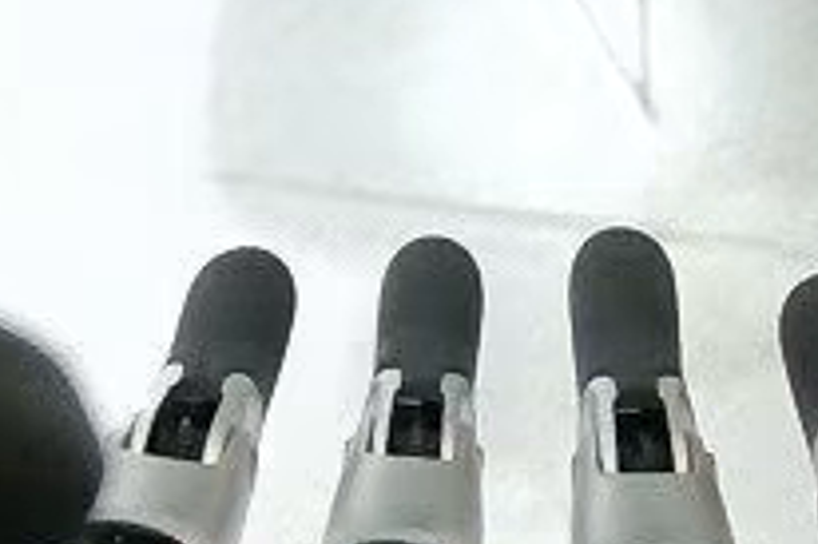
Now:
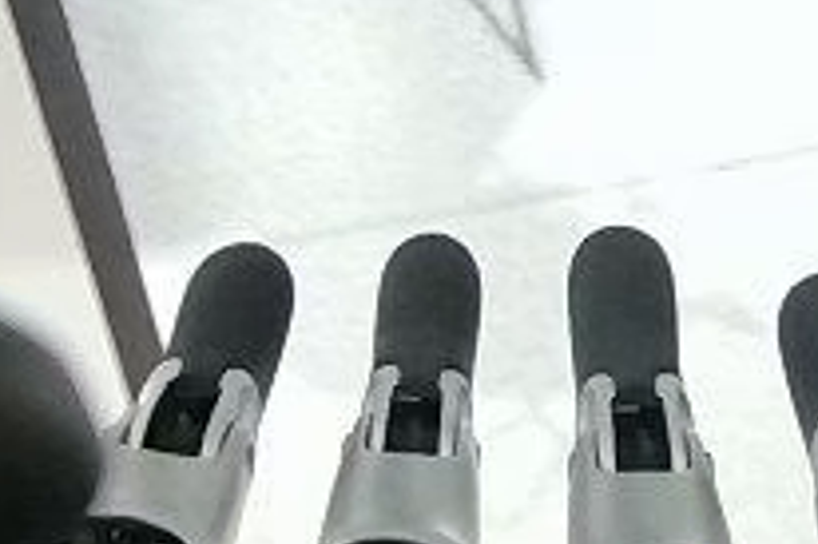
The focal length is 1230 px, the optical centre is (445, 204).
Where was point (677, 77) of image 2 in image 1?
[60, 68]
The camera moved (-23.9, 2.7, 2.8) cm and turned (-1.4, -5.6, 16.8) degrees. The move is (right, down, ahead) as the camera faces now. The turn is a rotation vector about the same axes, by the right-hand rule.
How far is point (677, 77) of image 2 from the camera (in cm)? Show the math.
In image 1: (60, 68)
Lens distortion: small
With the camera's turn undone = (60, 68) rotated by (1.4, 5.6, -16.8) degrees = (160, 139)
Parallax in x = 160 - 677 = -517 px
Pixels from centre = 160 - 445 = -285 px
Depth = (focal length × move right - pixels from centre × move ahead) / parallax = (1230 × (-23.9) - (-285) × 2.8) / (-517) = (-29397 - (-798)) / (-517) = -28599 / (-517) = 55.3 cm
